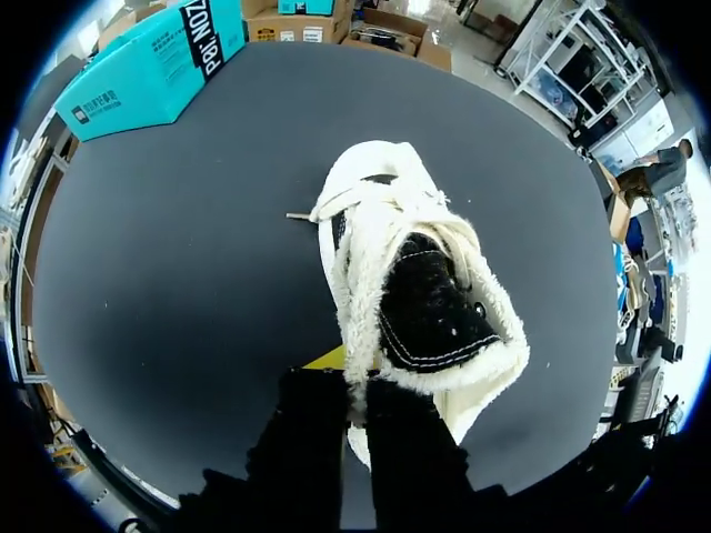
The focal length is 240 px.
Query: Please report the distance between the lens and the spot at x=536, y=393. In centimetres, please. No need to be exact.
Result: 18cm, roughly.
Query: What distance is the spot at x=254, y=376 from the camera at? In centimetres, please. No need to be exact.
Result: Approximately 15cm.
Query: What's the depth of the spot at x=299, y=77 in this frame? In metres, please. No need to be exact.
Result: Maybe 0.23m.
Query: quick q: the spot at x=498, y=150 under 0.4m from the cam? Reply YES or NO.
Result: YES
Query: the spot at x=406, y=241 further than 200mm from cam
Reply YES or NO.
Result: NO
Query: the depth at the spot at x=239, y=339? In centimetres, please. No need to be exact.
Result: It's 16cm away.
